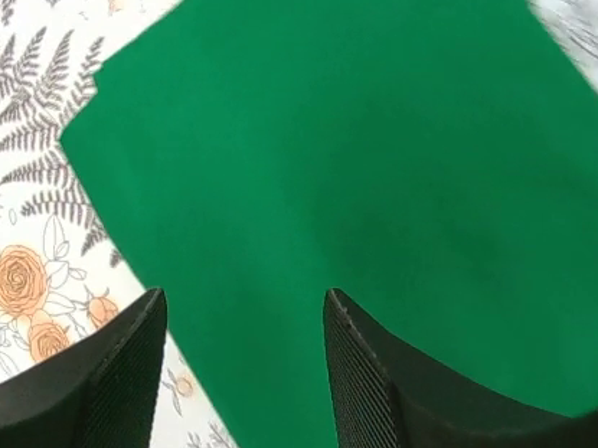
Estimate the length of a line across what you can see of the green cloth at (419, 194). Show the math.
Physical size ≈ 19.6 cm
Endpoints: (178, 340), (591, 91)
Size in pixels = sqrt((591 - 178)^2 + (340 - 91)^2) = 482 px
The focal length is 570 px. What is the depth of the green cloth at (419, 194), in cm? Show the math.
Depth = focal length * physical size / size in pixels = 570 * 19.6 / 482 = 23.2 cm
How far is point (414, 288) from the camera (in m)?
0.22
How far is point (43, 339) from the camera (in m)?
0.31
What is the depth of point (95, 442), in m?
0.08
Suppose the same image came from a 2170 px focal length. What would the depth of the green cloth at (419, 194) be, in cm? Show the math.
Depth = focal length * physical size / size in pixels = 2170 * 19.6 / 482 = 88.2 cm
